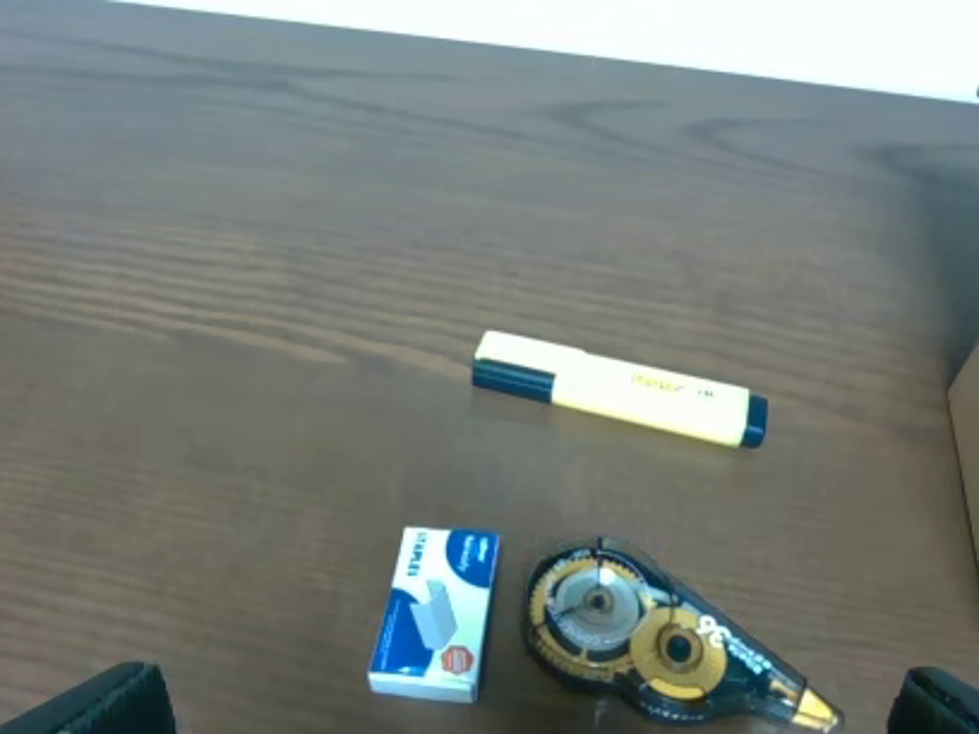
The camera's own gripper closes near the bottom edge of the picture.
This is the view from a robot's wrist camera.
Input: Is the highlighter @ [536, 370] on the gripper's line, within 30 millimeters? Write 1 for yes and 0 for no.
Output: 0
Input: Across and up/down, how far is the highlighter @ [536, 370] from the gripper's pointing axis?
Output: Right by 0.5 centimeters / down by 4.1 centimeters.
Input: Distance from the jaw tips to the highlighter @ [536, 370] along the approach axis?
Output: 21.7 centimeters.
